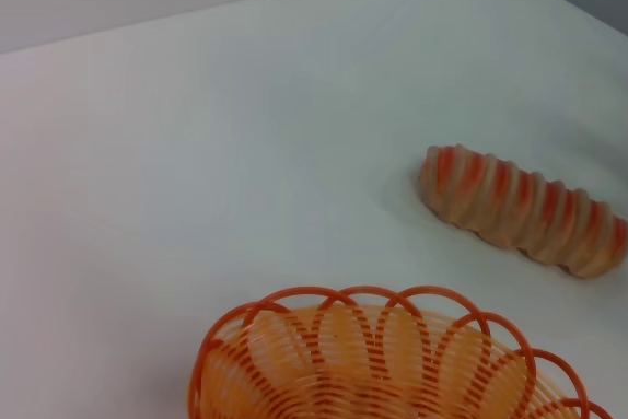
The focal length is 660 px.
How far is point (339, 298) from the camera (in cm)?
33.3
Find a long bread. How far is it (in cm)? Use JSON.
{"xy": [525, 209], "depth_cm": 40.9}
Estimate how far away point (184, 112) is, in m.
0.436
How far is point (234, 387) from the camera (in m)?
0.287
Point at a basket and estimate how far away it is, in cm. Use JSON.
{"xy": [405, 381], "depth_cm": 31.5}
